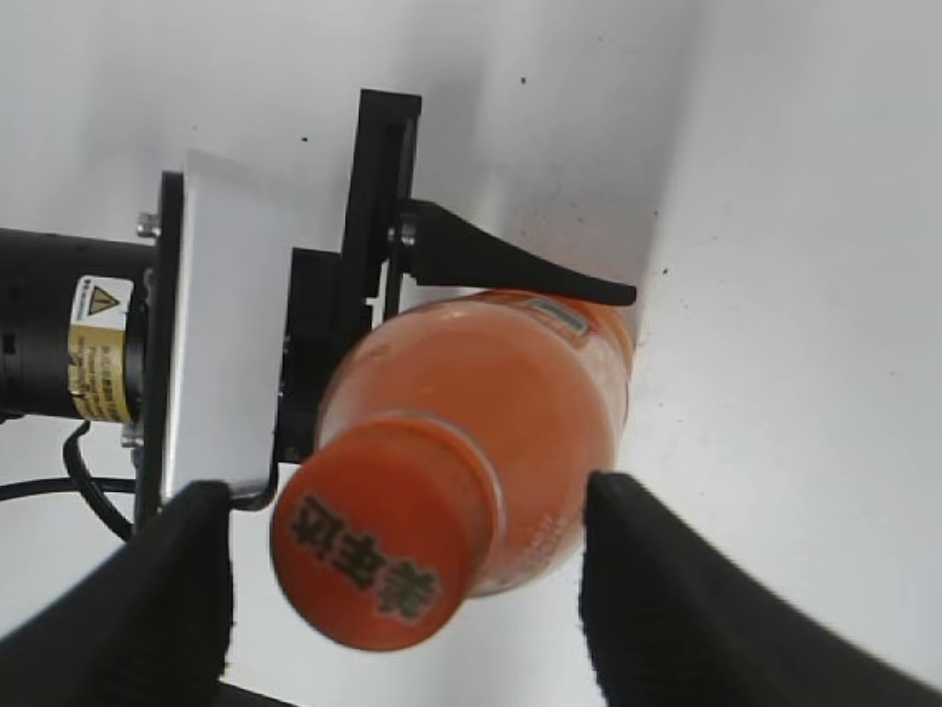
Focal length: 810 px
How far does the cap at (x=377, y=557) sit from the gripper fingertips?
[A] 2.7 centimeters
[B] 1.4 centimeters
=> B
